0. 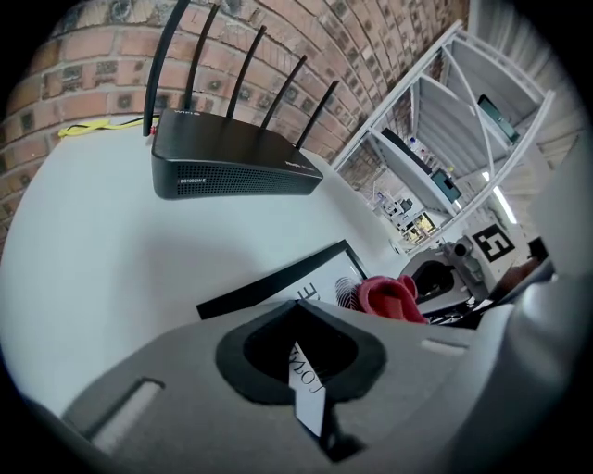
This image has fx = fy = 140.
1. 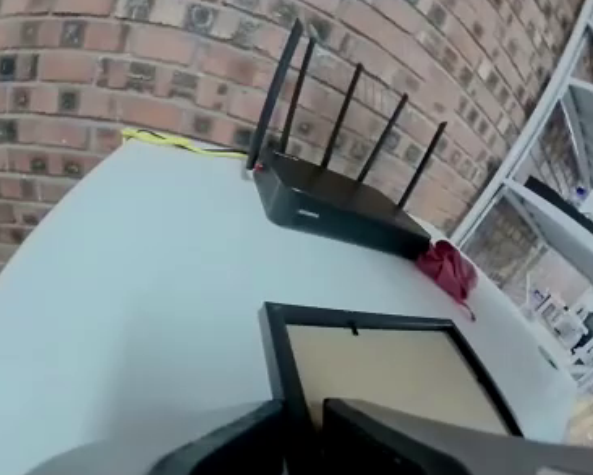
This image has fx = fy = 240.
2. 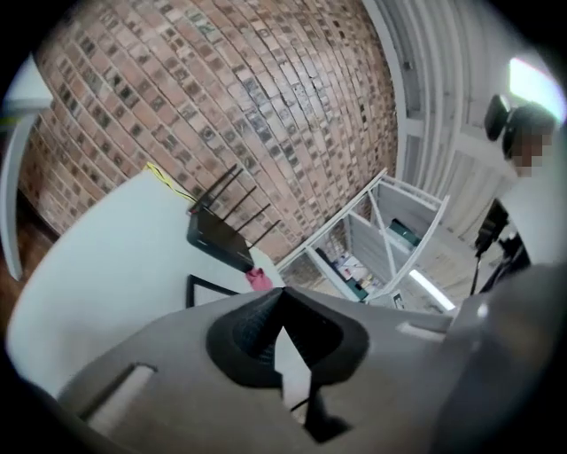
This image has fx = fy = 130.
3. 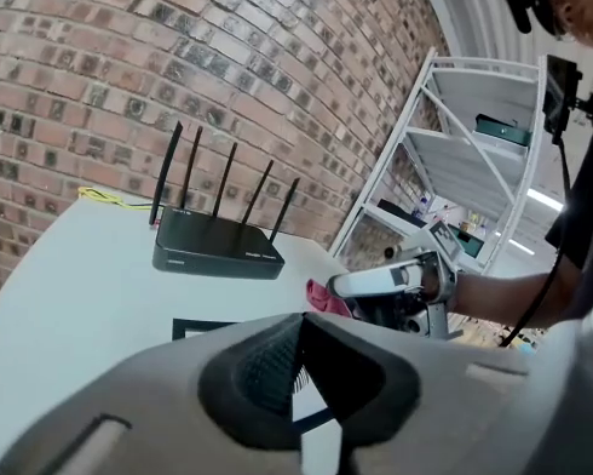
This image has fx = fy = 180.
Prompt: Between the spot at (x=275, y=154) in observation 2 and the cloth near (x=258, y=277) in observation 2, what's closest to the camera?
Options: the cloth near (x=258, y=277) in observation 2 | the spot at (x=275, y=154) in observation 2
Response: the cloth near (x=258, y=277) in observation 2

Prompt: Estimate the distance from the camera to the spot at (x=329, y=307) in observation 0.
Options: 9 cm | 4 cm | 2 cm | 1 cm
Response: 9 cm

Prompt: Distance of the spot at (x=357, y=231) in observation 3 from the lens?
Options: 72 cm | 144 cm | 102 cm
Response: 102 cm

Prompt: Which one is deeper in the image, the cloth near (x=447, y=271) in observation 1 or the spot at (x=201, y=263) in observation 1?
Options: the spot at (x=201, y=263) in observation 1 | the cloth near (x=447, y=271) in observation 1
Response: the cloth near (x=447, y=271) in observation 1

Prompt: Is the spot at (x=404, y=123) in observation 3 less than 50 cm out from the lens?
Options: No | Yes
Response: No

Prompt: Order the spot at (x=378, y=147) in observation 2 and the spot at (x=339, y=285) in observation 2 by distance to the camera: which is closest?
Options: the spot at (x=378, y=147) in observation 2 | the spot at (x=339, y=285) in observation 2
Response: the spot at (x=339, y=285) in observation 2

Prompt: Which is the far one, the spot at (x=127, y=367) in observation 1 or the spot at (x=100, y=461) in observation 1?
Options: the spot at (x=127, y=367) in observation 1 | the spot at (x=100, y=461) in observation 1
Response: the spot at (x=127, y=367) in observation 1

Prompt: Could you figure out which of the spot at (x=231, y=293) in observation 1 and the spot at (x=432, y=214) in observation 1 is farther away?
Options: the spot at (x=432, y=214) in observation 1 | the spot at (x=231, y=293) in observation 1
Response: the spot at (x=432, y=214) in observation 1

